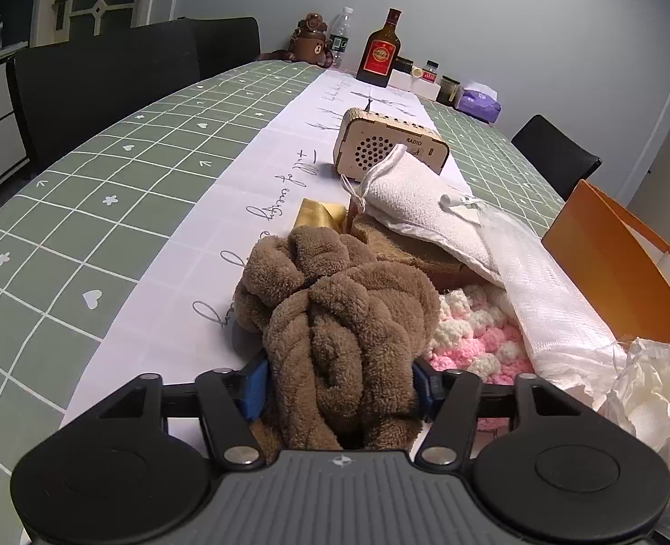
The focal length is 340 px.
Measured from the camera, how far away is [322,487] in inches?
2.06

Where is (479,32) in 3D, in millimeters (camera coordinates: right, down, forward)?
(473, -798, 830)

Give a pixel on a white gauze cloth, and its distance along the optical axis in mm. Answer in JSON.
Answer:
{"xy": [546, 291], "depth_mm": 177}

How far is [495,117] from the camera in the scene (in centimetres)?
94.9

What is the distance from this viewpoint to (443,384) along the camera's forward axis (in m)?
0.10

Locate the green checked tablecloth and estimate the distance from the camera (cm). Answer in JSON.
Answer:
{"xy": [114, 165], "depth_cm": 26.6}

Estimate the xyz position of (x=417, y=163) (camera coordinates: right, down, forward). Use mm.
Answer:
(69, -91, 265)

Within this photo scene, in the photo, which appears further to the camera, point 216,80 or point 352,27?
point 352,27

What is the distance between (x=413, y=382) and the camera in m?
0.11

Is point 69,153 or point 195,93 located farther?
point 195,93

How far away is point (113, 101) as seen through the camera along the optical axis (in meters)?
0.34

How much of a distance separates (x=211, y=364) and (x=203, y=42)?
68.1cm

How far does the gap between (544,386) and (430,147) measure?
0.961 feet

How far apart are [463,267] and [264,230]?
145 millimetres

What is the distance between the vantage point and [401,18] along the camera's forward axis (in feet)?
2.77

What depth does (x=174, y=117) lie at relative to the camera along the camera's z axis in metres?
0.38

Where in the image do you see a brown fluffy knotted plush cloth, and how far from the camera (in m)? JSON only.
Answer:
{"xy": [340, 318], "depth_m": 0.128}

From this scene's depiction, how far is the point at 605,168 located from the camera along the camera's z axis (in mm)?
1050

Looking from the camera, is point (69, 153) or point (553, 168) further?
point (553, 168)

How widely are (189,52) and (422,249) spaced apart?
1.899ft
